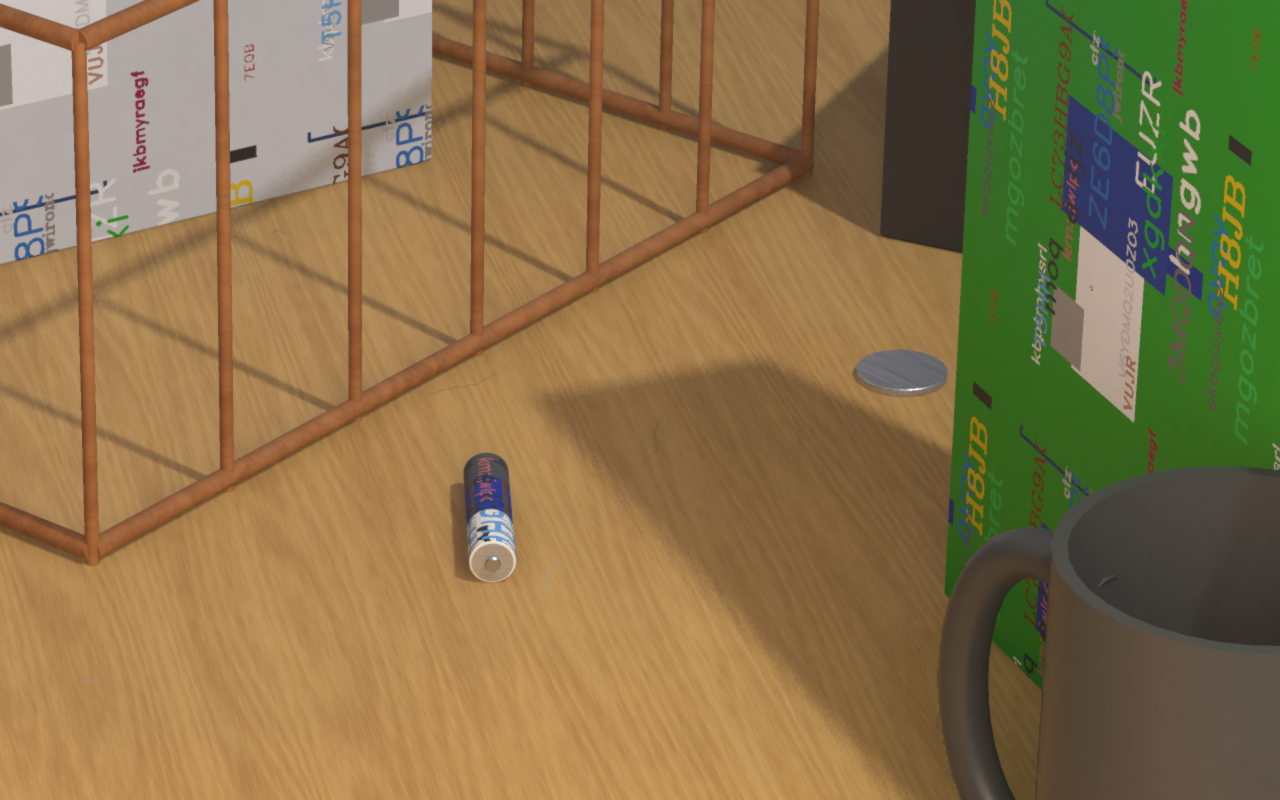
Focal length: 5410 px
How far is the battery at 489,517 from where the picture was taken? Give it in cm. 121 cm
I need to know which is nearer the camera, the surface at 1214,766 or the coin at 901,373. the surface at 1214,766
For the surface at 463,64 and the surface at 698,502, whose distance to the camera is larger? the surface at 463,64
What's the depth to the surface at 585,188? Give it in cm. 140 cm
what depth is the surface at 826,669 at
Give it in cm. 118 cm
